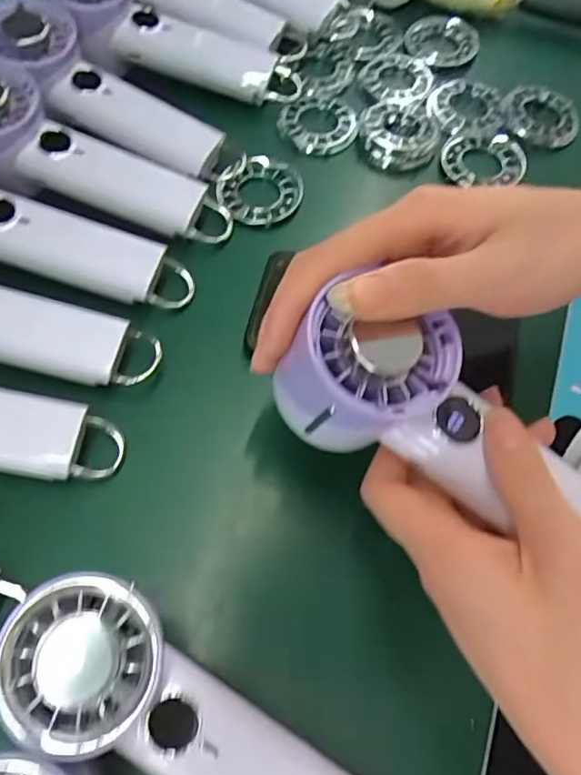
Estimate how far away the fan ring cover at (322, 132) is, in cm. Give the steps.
Edge pixels: (276, 127), (358, 127)
Actual size: about 6.0 cm
Size in the image = 358 - 276 = 82 px
Focal length: about 550 px
Distance from the camera = focal length * actual size / size in the image = 550 * 6.0 / 82 = 40.2 cm
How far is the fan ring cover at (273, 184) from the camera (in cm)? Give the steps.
Edge pixels: (214, 191), (304, 191)
Actual size: about 6.2 cm
Size in the image = 304 - 214 = 90 px
Distance from the camera = focal length * actual size / size in the image = 550 * 6.2 / 90 = 37.9 cm
